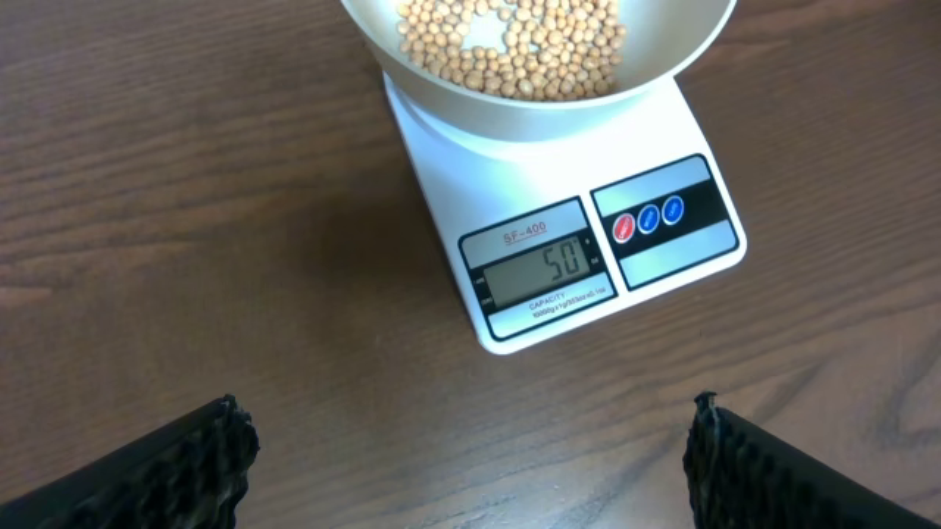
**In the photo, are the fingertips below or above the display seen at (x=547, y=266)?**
below

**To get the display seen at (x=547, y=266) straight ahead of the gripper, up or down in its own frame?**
down

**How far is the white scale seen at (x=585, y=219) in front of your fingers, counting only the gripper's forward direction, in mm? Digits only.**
159

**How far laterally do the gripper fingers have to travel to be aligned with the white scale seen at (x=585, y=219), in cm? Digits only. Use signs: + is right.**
5.7

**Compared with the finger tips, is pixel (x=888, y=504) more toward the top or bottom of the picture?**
bottom

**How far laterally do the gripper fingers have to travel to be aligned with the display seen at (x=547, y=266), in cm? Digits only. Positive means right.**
3.7

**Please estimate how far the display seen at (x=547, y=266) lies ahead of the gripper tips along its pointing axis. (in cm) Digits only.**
14.4

